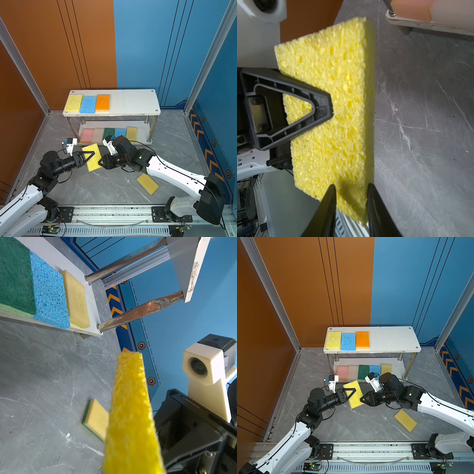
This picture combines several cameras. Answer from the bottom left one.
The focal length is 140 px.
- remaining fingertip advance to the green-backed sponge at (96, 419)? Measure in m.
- 0.208 m
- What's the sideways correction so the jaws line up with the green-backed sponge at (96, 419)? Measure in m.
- left 0.094 m
